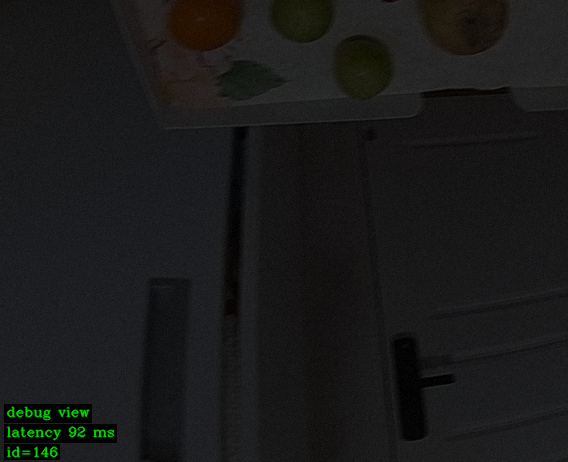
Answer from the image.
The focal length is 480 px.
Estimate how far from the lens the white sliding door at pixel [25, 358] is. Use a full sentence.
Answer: The estimated depth of the white sliding door at pixel [25, 358] from the camera is 45.9 centimetres.
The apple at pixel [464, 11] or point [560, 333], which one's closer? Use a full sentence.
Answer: When point [560, 333] and the apple at pixel [464, 11] are compared by distance to the camera, the closer is the apple at pixel [464, 11].
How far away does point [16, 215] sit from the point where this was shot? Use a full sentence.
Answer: Seen from the camera, point [16, 215] lies at a depth of 54.0 centimetres.
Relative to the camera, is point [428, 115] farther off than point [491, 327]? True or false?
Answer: true
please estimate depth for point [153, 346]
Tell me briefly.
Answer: The z-distance from the camera to point [153, 346] is 46.0 centimetres.
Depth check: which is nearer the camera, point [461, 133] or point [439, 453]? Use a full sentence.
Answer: In the depth comparison of point [461, 133] and point [439, 453], the closer one is point [439, 453].
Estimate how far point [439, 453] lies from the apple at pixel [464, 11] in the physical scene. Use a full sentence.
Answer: The straight-line distance between the apple at pixel [464, 11] and point [439, 453] is 107.4 centimetres.
